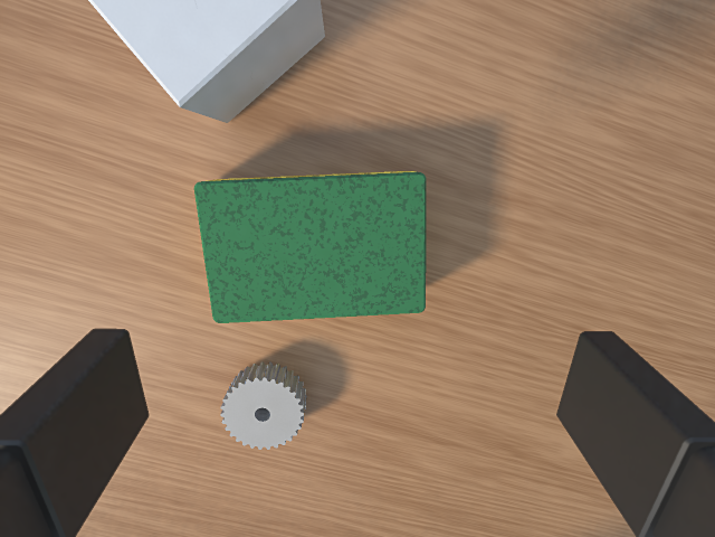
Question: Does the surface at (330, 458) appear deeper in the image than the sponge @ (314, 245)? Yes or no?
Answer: yes

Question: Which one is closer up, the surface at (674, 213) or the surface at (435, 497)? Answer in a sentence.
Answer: In the depth comparison of the surface at (674, 213) and the surface at (435, 497), the closer one is the surface at (674, 213).

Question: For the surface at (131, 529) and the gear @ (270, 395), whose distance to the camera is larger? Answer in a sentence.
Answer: Of the surface at (131, 529) and the gear @ (270, 395), the one farther from the camera is the surface at (131, 529).

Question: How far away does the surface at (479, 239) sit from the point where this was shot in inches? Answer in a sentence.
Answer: Measured from the camera, the surface at (479, 239) is 7.9 inches away.

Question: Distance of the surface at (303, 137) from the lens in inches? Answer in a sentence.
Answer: The picture puts the surface at (303, 137) at a depth of 7.2 inches.

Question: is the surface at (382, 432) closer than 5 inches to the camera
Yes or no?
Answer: no

